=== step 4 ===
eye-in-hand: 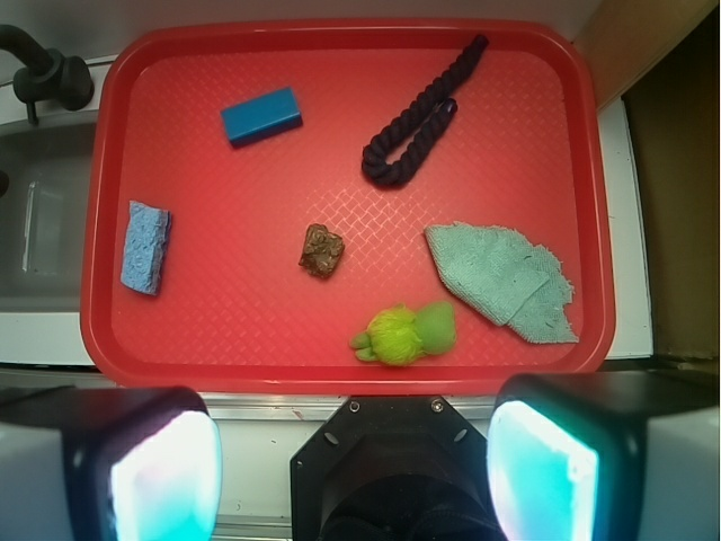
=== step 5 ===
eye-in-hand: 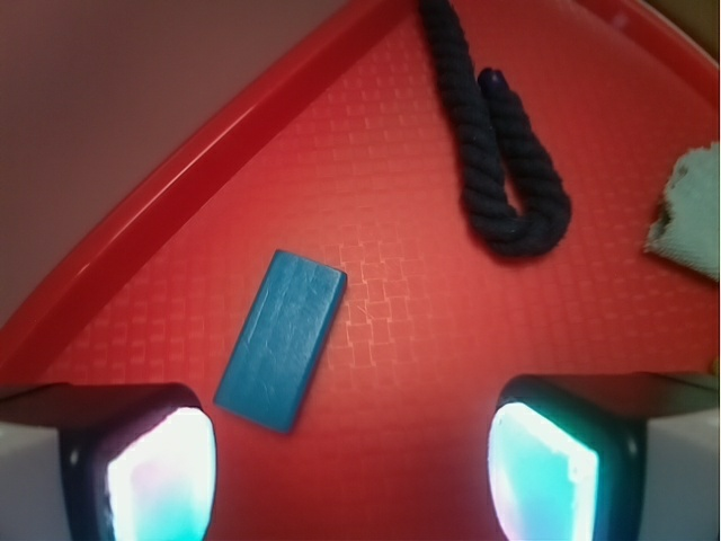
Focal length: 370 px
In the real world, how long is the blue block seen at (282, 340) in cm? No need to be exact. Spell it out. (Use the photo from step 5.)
six centimetres

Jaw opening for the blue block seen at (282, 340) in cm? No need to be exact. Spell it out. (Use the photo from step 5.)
three centimetres

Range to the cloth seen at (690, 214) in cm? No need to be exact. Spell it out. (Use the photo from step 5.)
sixteen centimetres

